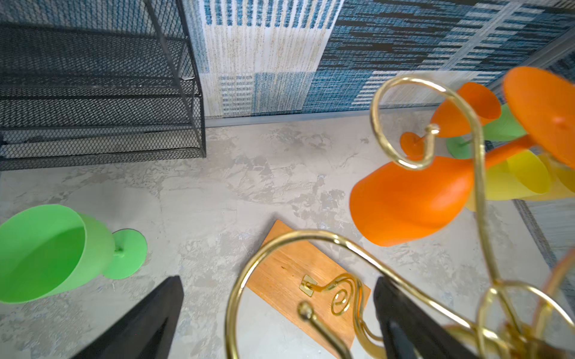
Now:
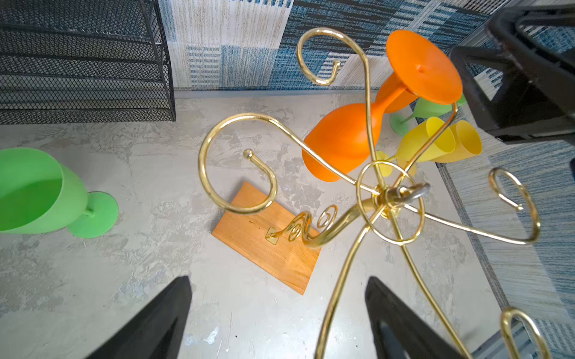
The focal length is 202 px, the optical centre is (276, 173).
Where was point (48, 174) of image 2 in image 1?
[74, 223]
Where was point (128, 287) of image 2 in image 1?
hidden
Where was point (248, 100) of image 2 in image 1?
[281, 126]
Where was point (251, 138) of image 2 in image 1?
[284, 169]
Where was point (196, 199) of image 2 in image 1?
[225, 238]
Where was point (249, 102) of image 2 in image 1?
[282, 128]
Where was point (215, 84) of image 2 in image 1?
[247, 110]
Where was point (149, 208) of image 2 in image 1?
[177, 247]
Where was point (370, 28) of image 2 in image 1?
[425, 41]
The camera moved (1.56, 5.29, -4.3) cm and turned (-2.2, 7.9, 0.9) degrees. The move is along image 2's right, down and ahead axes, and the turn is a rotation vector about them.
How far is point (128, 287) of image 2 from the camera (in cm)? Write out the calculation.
In image 1: hidden, so can't triangulate
Estimated depth ≈ 33.7 cm
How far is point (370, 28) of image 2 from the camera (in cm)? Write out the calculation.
In image 1: (425, 41)
Lens distortion: small, but non-square pixels can throw off triangulation
Estimated depth ≈ 47.5 cm
